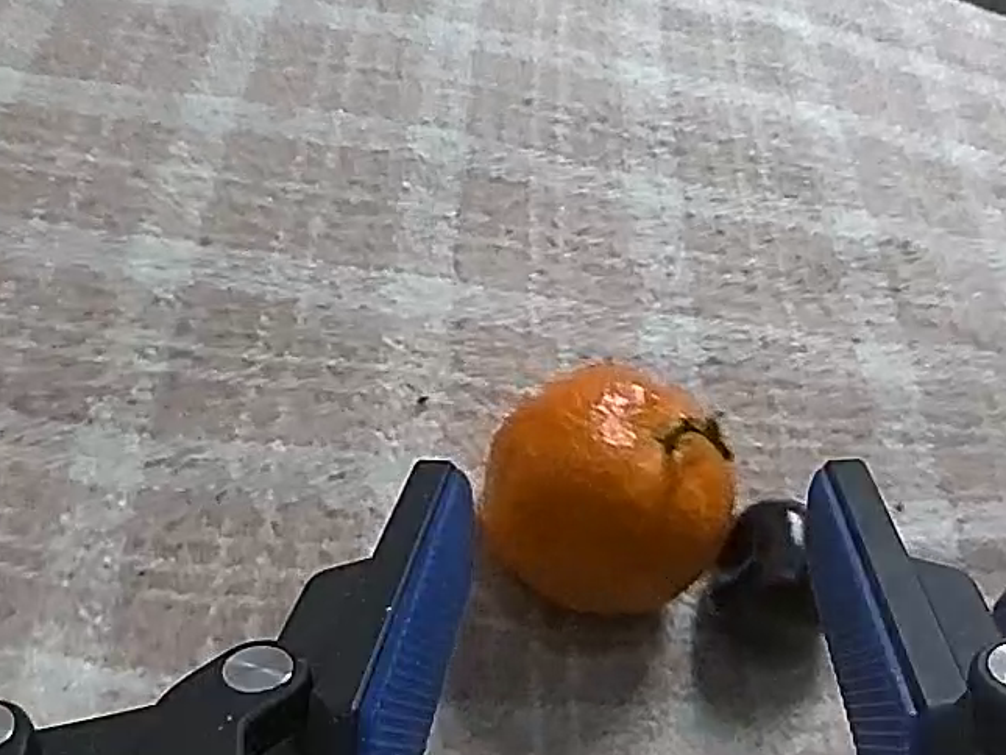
1. Say the depth of the small mandarin near (610, 490). Report lengths in cm.
The small mandarin near (610, 490) sits about 12.5 cm away.
2. Could you estimate how far the checked pink-and-cream cloth near (162, 170) is from the camera in cm?
About 16.7 cm from the camera.
3. How wide does the small mandarin near (610, 490) measure in cm?
My estimate is 3.7 cm.
4. how far away is the small mandarin near (610, 490) from the checked pink-and-cream cloth near (162, 170)
Report lengths in cm.
I get 10.7 cm.
